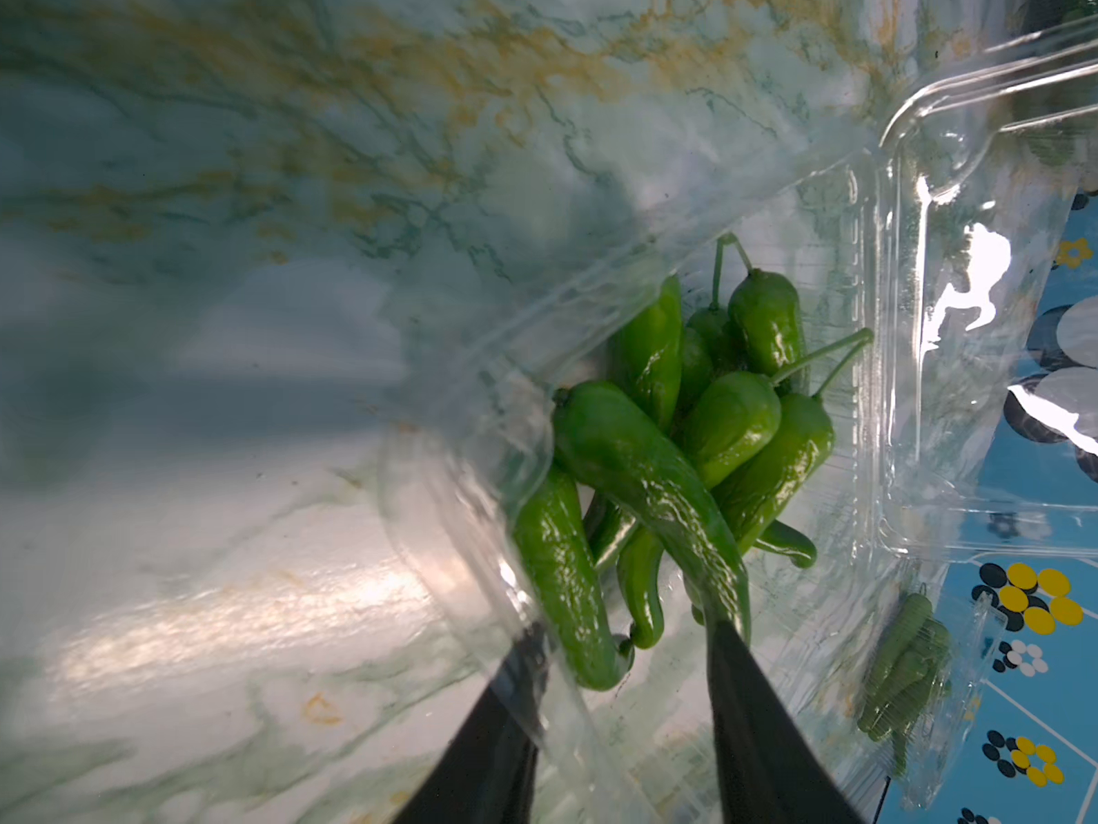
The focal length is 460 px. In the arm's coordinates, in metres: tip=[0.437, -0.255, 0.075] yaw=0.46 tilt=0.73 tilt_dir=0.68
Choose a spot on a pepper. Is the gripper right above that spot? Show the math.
Pepper: pixel (642, 482)
Going straight down, the gripper lands at: (530, 560)
Offset right in the picture ≈ 0.024 m
Offset up in the picture ≈ 0.021 m
Picture right, in the arm's axes = (cos(yaw), sin(yaw)) = (cos(0.46), sin(0.46)) = (0.896, 0.444)
Picture up, in the arm's axes = (-sin(yaw), cos(yaw)) = (-0.444, 0.896)
Move = offset right × picture right + offset up × picture up = 0.024 × (0.896, 0.444) + 0.021 × (-0.444, 0.896) = (0.012, 0.029) m
Goal = tip + move = (0.437, -0.255) + (0.012, 0.029) = (0.449, -0.226) m
Distance to move = √(0.012² + 0.029²) = 0.031 m
Lined up (within 0.02 m)? 0.031 ≥ 0.02, so no
